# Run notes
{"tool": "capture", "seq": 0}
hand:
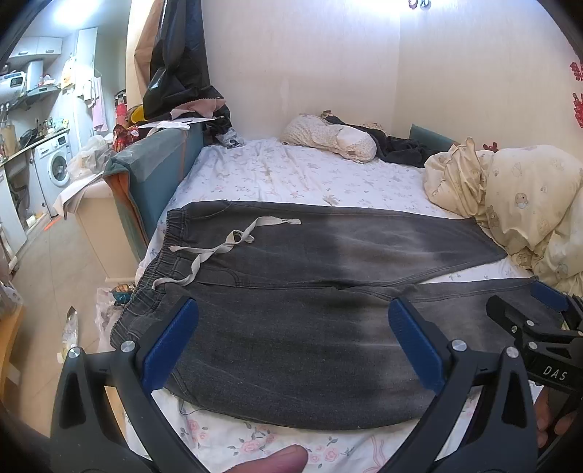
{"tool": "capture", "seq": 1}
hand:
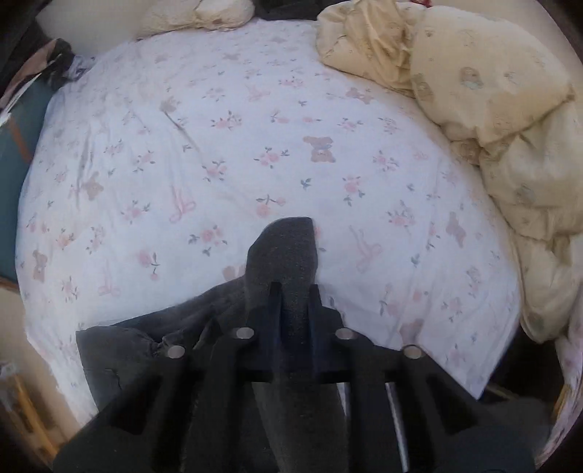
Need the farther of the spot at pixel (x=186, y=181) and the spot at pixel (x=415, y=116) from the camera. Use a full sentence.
Of the pair the spot at pixel (x=186, y=181) and the spot at pixel (x=415, y=116), the one farther out is the spot at pixel (x=415, y=116).
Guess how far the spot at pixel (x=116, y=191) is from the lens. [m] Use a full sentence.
The scene depth at the spot at pixel (x=116, y=191) is 0.274 meters.
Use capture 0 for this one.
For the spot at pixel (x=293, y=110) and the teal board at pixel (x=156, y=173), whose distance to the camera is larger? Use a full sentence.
Looking at the spot at pixel (x=293, y=110) and the teal board at pixel (x=156, y=173), the one further back is the spot at pixel (x=293, y=110).
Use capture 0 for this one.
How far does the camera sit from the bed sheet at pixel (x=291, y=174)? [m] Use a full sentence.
Relative to the camera, the bed sheet at pixel (x=291, y=174) sits at a depth of 0.822 meters.
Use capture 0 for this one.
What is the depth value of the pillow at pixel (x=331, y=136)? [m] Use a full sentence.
From the lens, the pillow at pixel (x=331, y=136) is about 1.129 meters away.
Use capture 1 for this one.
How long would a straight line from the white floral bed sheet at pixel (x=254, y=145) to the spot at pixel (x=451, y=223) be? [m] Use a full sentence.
Between the white floral bed sheet at pixel (x=254, y=145) and the spot at pixel (x=451, y=223), the distance is 0.357 meters.
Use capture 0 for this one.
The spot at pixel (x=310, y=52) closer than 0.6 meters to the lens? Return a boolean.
false
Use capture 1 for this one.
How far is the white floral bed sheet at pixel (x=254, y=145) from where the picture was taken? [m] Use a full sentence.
The white floral bed sheet at pixel (x=254, y=145) appears at a camera distance of 0.322 meters.
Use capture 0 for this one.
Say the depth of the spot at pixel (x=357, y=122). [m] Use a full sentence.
The range from the camera to the spot at pixel (x=357, y=122) is 1.518 meters.
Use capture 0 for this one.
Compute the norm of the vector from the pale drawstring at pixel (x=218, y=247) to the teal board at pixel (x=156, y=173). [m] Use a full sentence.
distance from the pale drawstring at pixel (x=218, y=247) to the teal board at pixel (x=156, y=173) is roughly 0.231 meters
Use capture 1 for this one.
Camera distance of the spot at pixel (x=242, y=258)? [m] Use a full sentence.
The camera sees the spot at pixel (x=242, y=258) at a depth of 0.263 meters.
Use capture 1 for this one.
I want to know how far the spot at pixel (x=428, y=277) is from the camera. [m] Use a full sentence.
The camera sees the spot at pixel (x=428, y=277) at a depth of 0.282 meters.
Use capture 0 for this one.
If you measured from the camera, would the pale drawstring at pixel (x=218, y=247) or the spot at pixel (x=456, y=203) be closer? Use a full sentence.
Looking at the pale drawstring at pixel (x=218, y=247) and the spot at pixel (x=456, y=203), what sits nearer the lens is the pale drawstring at pixel (x=218, y=247).
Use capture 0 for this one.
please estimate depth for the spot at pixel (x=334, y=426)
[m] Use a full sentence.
The scene depth at the spot at pixel (x=334, y=426) is 0.186 meters.
